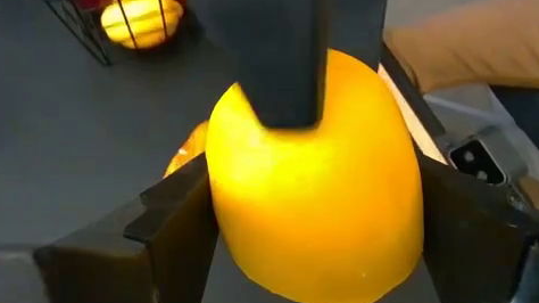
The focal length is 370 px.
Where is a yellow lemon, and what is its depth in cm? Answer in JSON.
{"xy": [316, 187], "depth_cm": 7.6}
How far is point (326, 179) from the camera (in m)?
0.076
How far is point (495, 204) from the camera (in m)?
0.071
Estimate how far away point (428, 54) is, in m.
0.580
